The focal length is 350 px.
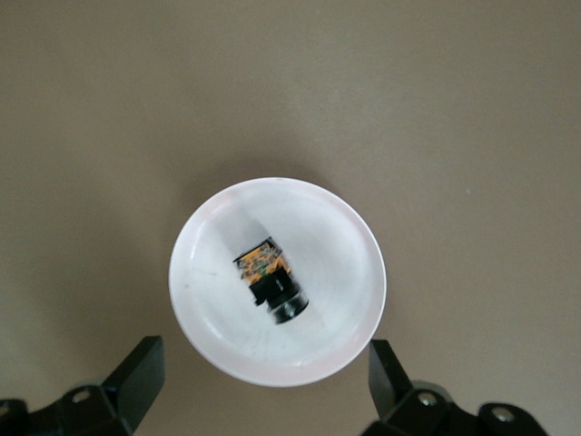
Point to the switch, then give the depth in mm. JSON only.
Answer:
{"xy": [270, 282], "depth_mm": 276}

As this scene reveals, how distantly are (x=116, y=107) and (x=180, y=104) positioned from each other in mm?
56

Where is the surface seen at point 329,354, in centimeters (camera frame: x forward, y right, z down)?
(30.3, 3.2, 11.7)

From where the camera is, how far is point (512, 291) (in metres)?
0.297

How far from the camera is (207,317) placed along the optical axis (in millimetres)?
311

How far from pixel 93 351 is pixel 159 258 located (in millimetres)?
117

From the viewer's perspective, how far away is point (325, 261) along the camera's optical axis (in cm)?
29.5

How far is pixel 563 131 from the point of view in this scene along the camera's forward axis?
275 mm

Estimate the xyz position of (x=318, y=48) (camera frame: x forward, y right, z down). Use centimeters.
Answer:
(27.8, 2.0, -13.6)

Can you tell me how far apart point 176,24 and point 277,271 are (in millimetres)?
216

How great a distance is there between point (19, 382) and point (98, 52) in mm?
323

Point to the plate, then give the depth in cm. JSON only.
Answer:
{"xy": [218, 318], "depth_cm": 31.1}

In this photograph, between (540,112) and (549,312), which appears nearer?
(540,112)

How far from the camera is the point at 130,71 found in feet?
0.955

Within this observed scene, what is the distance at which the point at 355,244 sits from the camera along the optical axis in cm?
28.9

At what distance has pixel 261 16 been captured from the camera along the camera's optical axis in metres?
0.278

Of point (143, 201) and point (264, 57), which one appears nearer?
point (264, 57)

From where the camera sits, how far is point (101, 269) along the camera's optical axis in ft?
1.050

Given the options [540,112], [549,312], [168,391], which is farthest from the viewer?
[168,391]
